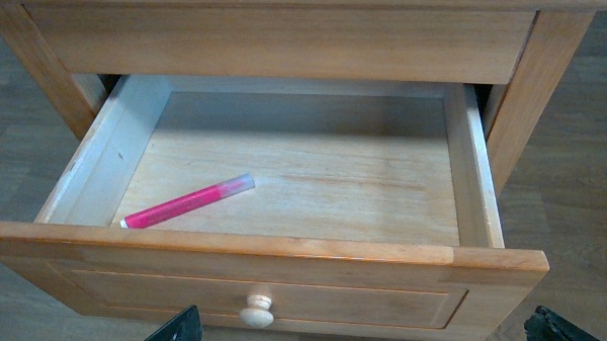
What is the two-direction offset between the gripper axis and the round knob at (257,317)?
left: 5.6 cm and down: 13.0 cm

Left or right of the claw is the pink marker at (147,218)?
left

Euclidean distance, fingertips → the drawer at (367,230)?
28.1 cm

The pink marker at (147,218): still ahead of the fingertips after they advance 20 cm in the direction they face? Reply YES or NO.
YES

